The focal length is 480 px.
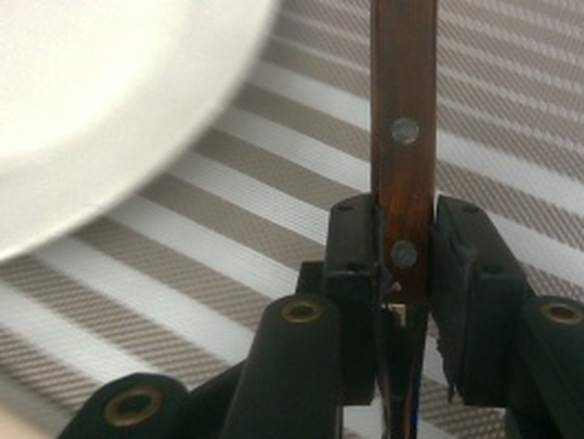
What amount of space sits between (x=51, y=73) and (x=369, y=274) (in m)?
0.168

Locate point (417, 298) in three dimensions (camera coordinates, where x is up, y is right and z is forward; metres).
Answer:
(-0.015, 0.024, 0.091)

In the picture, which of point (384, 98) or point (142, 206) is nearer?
point (384, 98)

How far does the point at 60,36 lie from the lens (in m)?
0.198

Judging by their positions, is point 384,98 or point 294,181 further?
point 294,181

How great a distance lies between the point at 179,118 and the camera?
144 mm

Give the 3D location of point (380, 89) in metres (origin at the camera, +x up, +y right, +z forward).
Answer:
(0.024, 0.016, 0.086)

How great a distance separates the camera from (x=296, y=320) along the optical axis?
0.071 metres

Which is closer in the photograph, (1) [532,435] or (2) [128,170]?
(1) [532,435]

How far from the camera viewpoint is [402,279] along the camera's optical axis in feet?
0.295

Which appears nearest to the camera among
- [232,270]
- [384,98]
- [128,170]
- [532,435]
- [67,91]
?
[532,435]

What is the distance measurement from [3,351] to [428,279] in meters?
0.138

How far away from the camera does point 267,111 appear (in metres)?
0.178

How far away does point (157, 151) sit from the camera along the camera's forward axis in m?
0.139

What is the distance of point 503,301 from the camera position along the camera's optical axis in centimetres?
7.1

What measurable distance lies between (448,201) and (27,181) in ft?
0.407

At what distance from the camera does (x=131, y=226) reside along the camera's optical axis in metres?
0.170

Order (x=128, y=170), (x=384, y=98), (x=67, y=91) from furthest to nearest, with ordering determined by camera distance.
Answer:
(x=67, y=91), (x=128, y=170), (x=384, y=98)

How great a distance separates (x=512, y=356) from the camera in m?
0.072

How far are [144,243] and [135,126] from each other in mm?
39

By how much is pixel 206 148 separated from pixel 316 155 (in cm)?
4.0

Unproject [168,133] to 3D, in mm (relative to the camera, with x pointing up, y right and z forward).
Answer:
(24, -34, 141)

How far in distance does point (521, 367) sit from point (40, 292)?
0.150m
